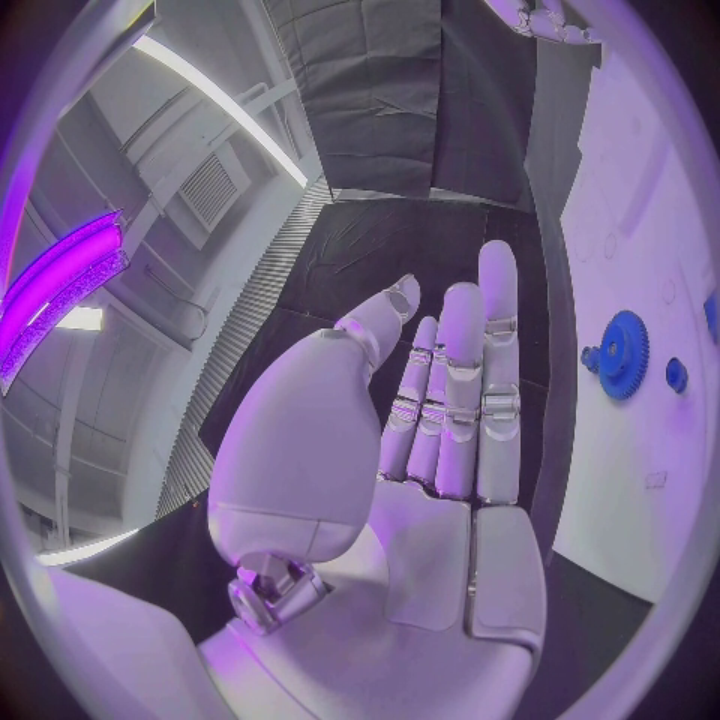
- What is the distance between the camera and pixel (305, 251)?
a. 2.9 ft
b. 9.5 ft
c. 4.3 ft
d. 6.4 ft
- c
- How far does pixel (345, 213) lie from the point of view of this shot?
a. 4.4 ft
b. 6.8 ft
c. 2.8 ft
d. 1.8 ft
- a
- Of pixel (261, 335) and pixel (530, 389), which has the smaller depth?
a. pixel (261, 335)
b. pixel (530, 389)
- b
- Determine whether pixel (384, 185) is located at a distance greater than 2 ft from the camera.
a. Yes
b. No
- a
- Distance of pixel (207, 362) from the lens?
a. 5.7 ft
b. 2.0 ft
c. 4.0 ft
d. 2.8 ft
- c
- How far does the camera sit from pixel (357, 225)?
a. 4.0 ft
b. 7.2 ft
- a
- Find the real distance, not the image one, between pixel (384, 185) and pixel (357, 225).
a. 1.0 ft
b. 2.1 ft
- a
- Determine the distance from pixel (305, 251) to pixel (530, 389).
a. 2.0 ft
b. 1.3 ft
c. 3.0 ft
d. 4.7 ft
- d
